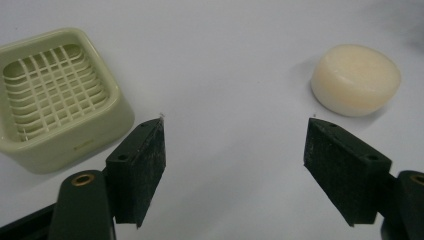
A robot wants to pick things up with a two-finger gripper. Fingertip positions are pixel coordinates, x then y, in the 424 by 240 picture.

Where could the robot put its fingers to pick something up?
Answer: [[304, 66], [393, 114]]

